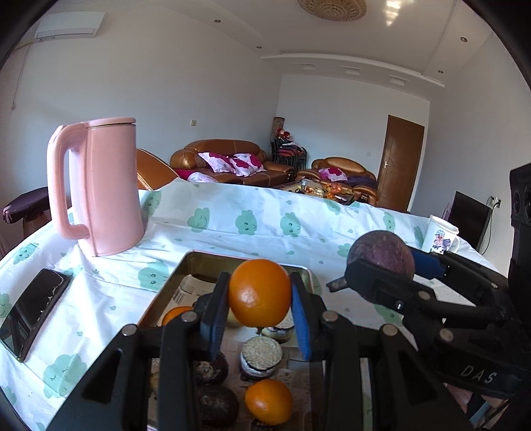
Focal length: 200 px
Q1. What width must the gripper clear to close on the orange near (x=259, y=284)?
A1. roughly 3.2 centimeters

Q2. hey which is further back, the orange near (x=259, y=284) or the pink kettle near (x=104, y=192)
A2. the pink kettle

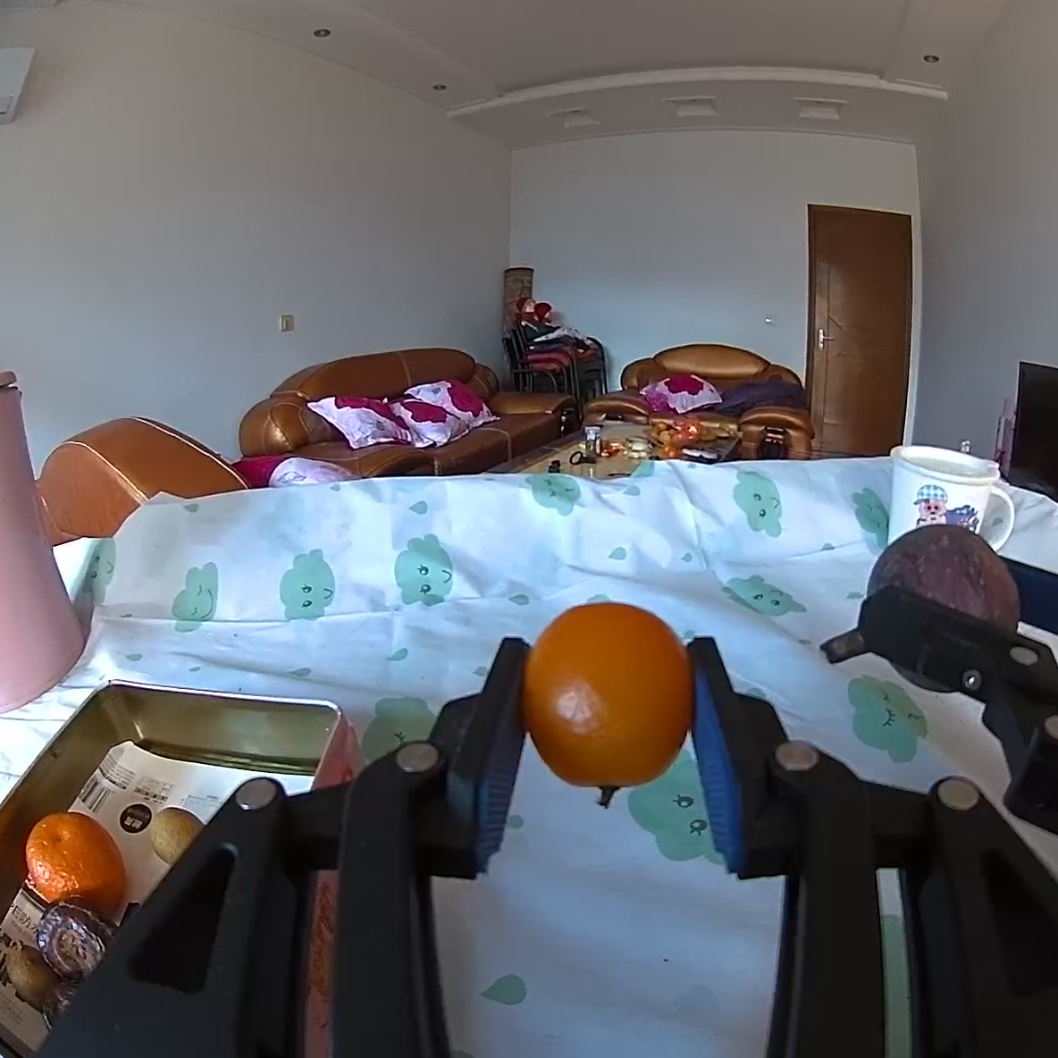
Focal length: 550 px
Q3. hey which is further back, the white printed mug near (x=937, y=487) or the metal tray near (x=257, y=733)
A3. the white printed mug

